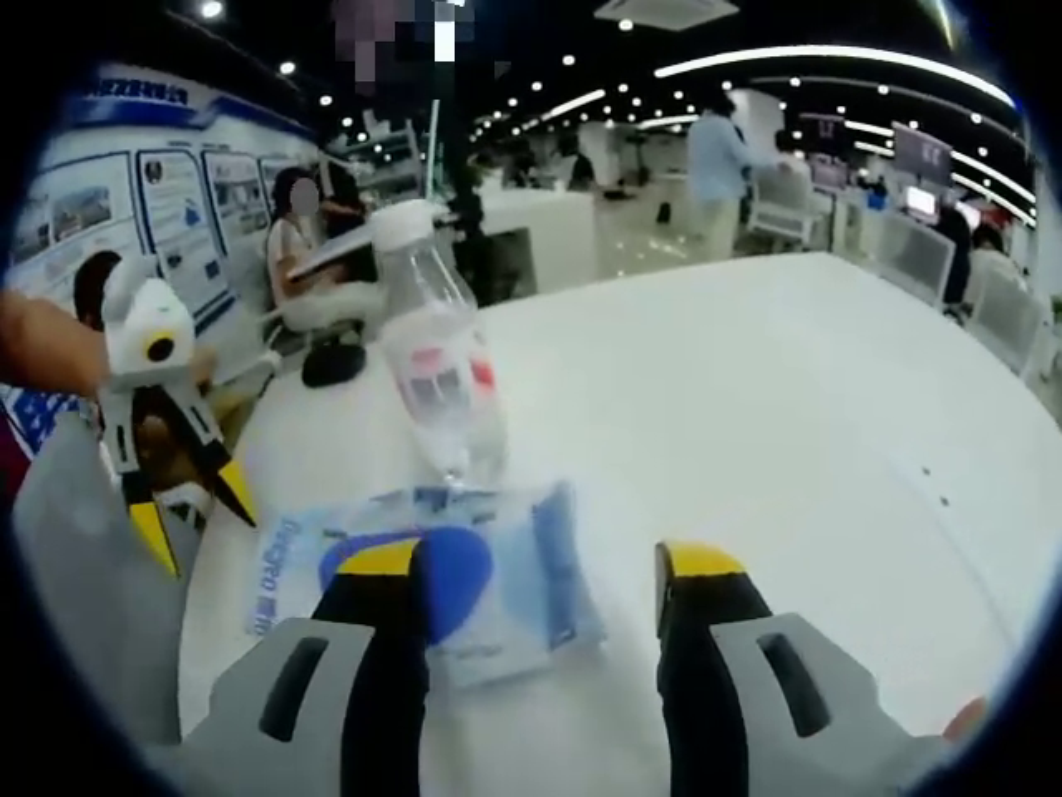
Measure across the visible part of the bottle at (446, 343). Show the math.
Physical size ≈ 5.1 cm
Edge pixels: (387, 358), (482, 334)
Apparent size = √((482 - 387)² + (358 - 334)²) = 98 px
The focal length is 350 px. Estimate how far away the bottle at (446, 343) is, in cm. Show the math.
Depth = focal length × physical size / apparent size = 350 × 5.1 / 98 = 18.2 cm
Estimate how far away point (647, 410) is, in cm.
26.3
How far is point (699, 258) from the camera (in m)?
3.115
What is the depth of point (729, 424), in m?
0.236
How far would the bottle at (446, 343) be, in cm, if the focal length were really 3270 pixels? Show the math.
Depth = focal length × physical size / apparent size = 3270 × 5.1 / 98 = 170.2 cm
